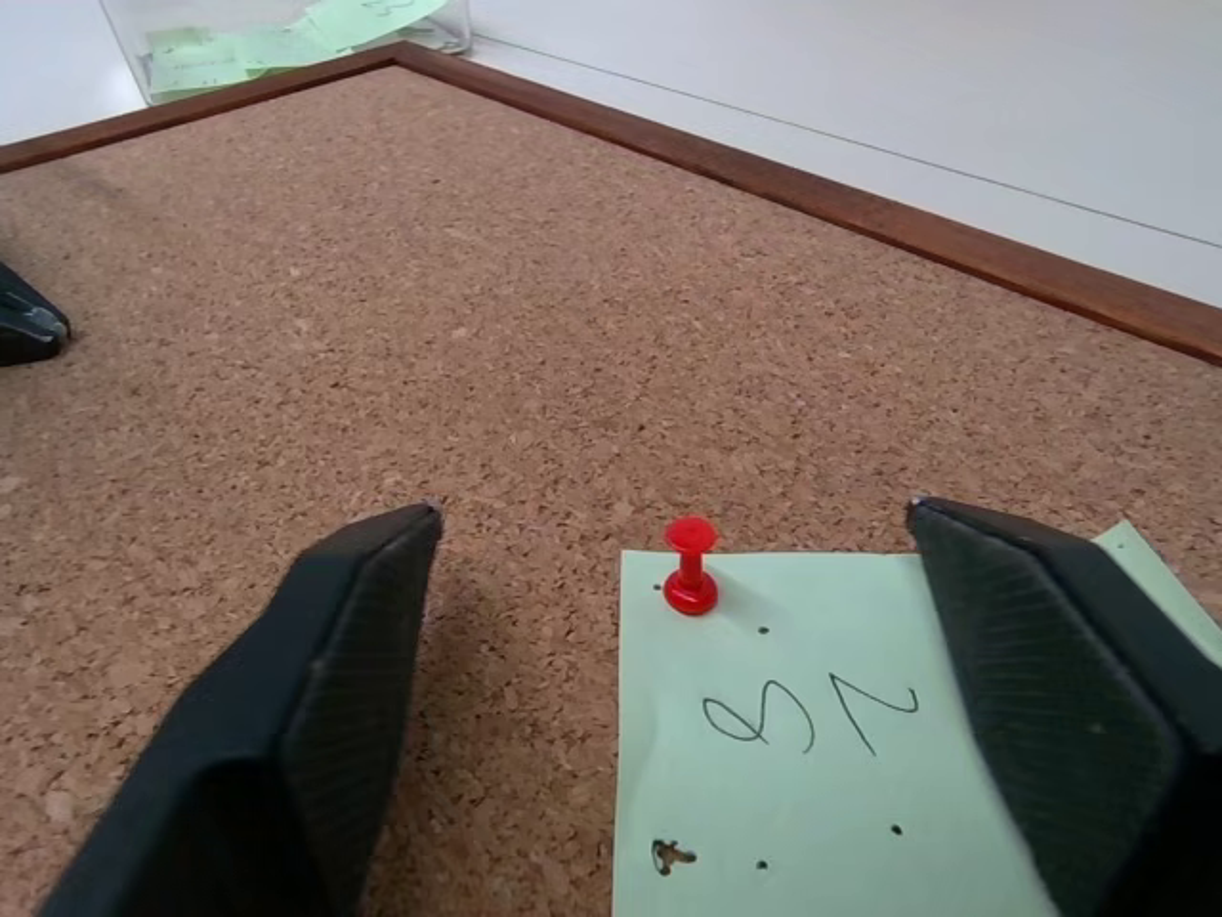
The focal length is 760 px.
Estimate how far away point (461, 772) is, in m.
0.09
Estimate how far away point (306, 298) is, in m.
0.17
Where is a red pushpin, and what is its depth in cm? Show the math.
Pixel: (688, 566)
Edge pixels: (690, 516), (690, 614)
Span in the image = 614 - 516 = 98 px
Actual span ≈ 1.4 cm
Depth = focal length · actual span / span in the image = 760 · 1.4 / 98 = 10.9 cm
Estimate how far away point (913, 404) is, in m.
0.14
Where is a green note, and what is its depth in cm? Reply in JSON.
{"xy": [839, 763], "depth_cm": 8.8}
